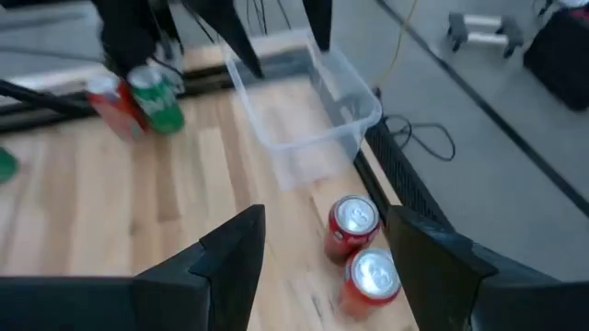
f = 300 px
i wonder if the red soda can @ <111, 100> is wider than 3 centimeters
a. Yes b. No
a. Yes

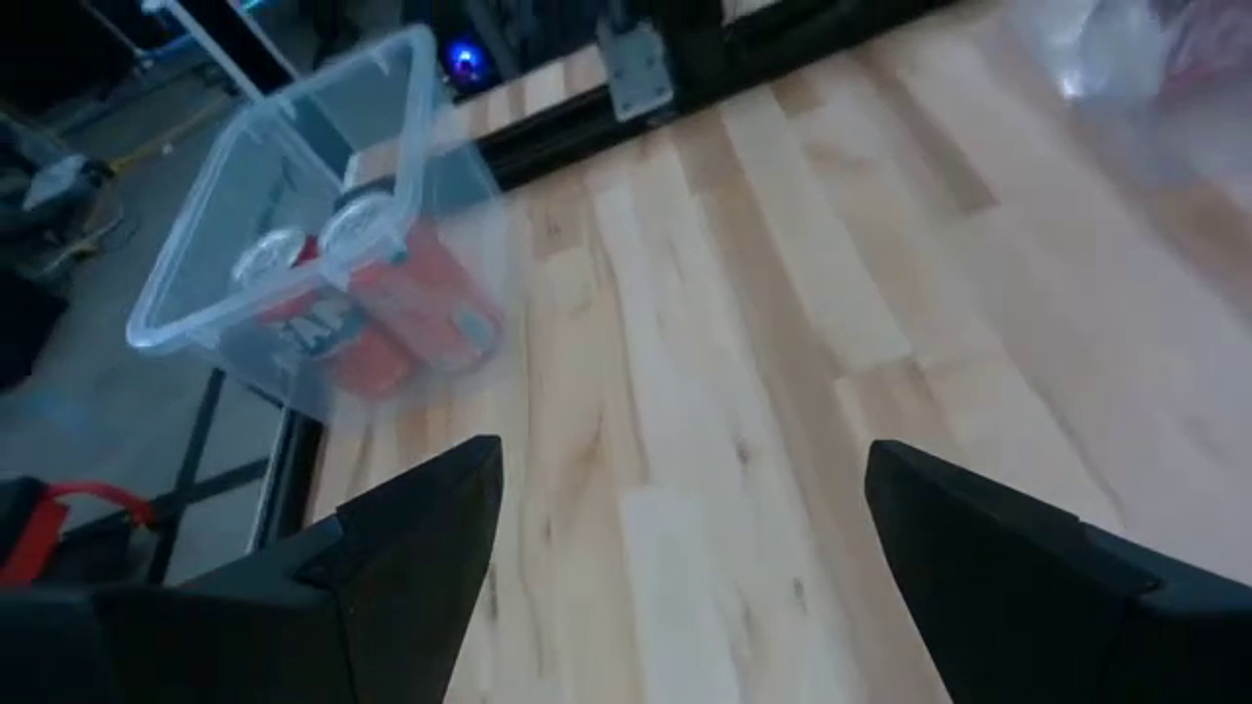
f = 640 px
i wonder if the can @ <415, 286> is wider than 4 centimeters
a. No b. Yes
b. Yes

